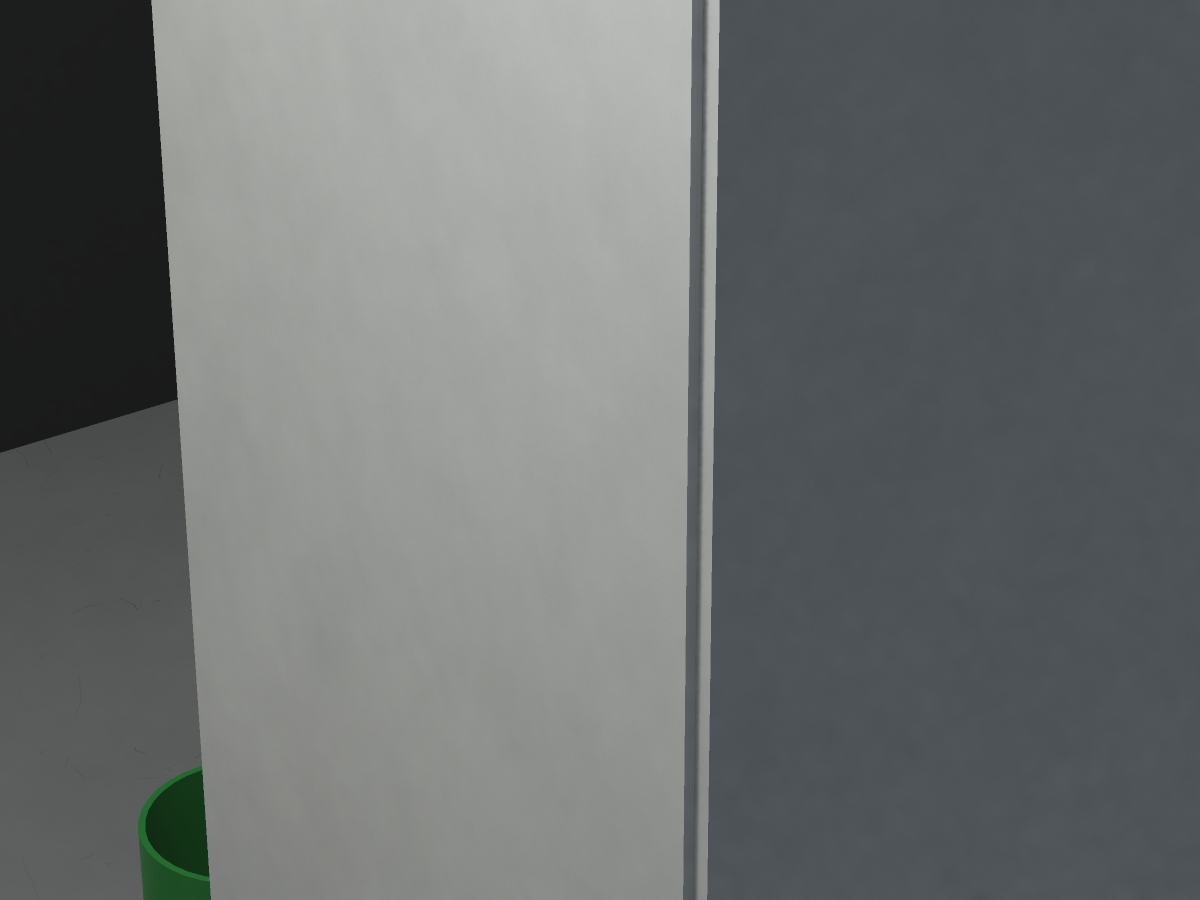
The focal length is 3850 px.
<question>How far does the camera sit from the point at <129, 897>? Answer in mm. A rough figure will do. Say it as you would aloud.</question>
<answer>One thousand seven hundred twenty-five millimetres</answer>
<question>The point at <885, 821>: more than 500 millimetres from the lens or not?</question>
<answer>Yes</answer>
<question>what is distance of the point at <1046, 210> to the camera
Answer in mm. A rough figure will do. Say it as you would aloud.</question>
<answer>One thousand ninety-five millimetres</answer>
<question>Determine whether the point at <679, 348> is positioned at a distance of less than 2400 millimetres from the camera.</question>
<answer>Yes</answer>
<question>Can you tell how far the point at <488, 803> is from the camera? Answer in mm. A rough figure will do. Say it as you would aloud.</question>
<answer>One thousand two hundred fifty-six millimetres</answer>
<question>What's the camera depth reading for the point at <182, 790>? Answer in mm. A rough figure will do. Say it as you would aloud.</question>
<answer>One thousand six hundred forty-eight millimetres</answer>
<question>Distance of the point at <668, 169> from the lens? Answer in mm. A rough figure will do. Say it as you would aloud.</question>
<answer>One thousand forty millimetres</answer>
